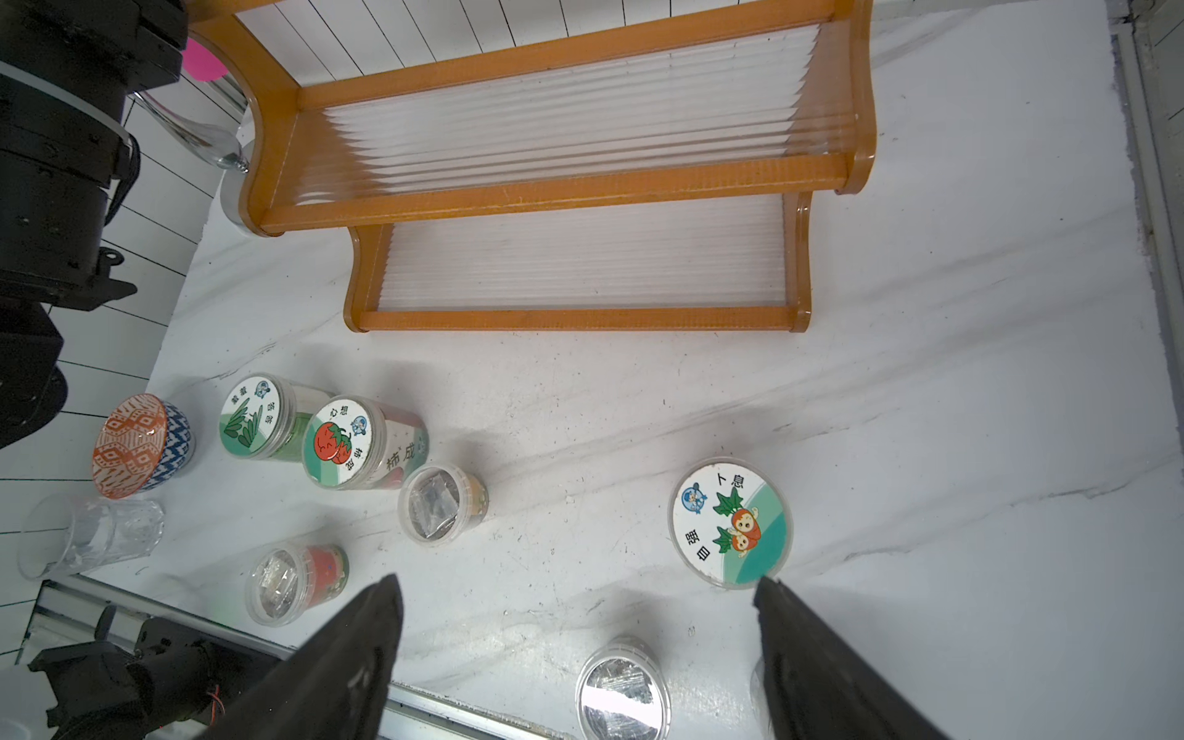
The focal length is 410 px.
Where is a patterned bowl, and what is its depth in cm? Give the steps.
Position in the image: (145, 440)
Edge pixels: (95, 482), (179, 411)
Size in pixels = √((179 - 95)² + (482 - 411)²) = 110 px
Physical size ≈ 12.6 cm
Depth = focal length · physical size / size in pixels = 410 · 12.6 / 110 = 47.0 cm
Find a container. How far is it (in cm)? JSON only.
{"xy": [269, 407], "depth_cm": 41.7}
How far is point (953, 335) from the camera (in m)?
0.360
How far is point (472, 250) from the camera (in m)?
0.506
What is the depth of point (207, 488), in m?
0.517
